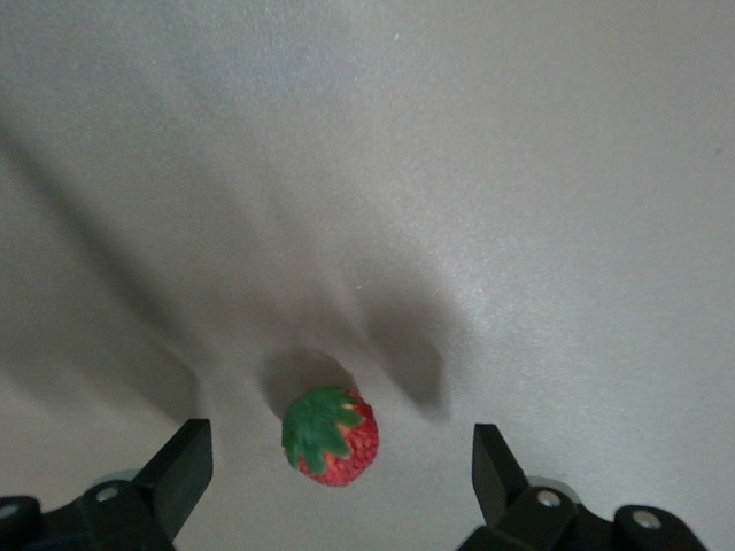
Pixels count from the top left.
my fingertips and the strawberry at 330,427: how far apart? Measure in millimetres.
Approximately 28 millimetres
